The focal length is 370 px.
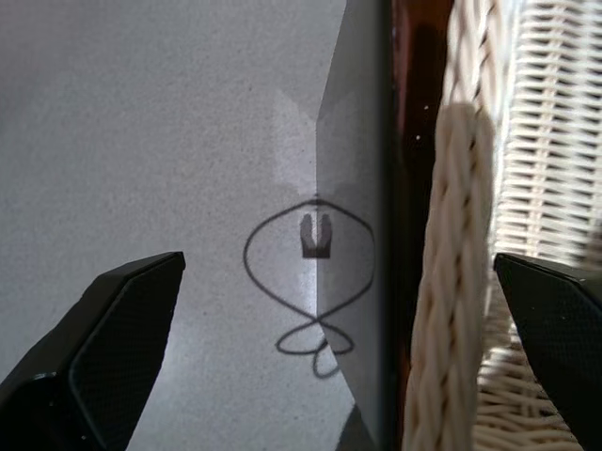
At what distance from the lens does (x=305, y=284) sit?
0.516 meters

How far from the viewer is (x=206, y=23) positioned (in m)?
0.550

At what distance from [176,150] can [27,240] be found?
11.26 inches

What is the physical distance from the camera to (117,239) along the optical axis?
22.07 inches

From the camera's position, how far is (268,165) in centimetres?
52.9

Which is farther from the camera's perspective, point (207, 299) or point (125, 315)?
point (207, 299)

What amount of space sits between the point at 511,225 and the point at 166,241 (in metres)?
0.491

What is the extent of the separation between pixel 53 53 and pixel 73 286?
0.378 metres

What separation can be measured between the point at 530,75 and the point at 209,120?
1.534 ft

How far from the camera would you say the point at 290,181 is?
0.523 m

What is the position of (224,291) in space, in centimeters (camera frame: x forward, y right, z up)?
(53.3, -10.7, -9.1)

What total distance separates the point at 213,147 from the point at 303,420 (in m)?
0.409

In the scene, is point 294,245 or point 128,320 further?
point 294,245

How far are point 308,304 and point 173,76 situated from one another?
1.297 feet

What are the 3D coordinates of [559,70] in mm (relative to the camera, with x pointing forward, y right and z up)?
(146, 104, 63)

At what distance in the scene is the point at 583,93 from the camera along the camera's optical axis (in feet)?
0.477

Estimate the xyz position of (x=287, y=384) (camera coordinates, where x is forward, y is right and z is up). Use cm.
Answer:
(51.6, -1.6, -21.9)

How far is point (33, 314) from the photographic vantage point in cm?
57.8

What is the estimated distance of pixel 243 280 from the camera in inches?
20.83

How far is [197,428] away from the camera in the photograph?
53.3 centimetres

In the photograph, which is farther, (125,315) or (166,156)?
(166,156)
